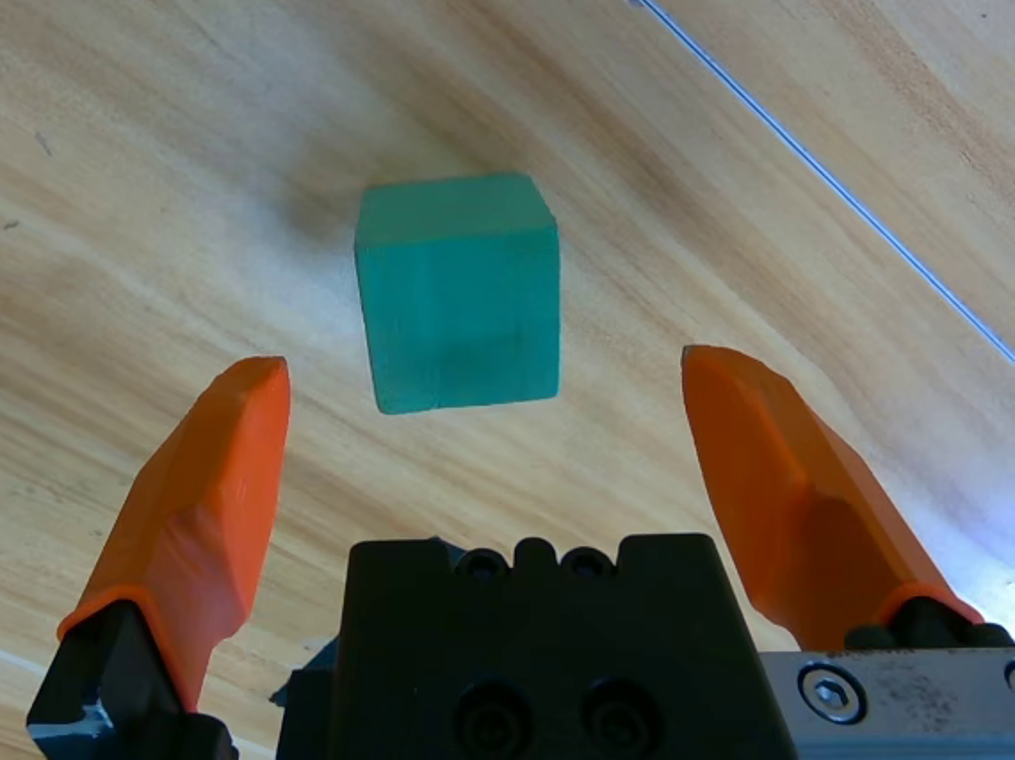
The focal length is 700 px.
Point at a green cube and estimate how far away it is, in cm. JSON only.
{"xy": [458, 253], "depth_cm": 13.8}
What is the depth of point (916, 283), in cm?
19.3
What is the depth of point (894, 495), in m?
0.23
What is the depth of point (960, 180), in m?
0.18
